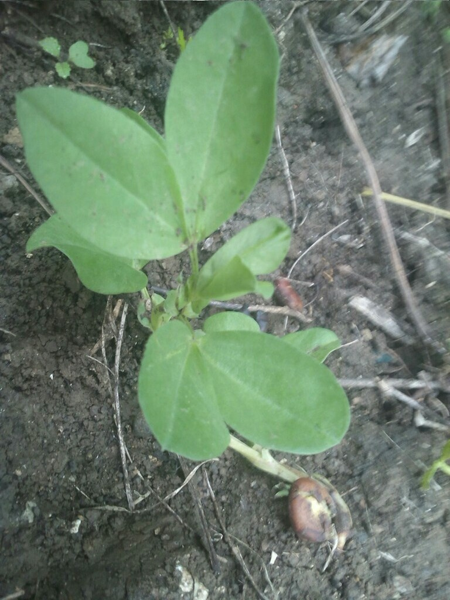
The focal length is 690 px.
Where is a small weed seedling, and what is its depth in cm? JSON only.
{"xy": [72, 57], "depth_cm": 20.7}
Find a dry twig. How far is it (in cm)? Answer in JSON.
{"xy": [371, 179], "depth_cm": 21.4}
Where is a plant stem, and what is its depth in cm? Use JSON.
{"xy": [266, 460], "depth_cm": 18.3}
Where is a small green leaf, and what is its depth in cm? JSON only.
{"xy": [102, 173], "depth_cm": 14.4}
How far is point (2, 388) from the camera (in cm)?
17.7
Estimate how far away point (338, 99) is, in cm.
21.9
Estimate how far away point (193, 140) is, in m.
0.150
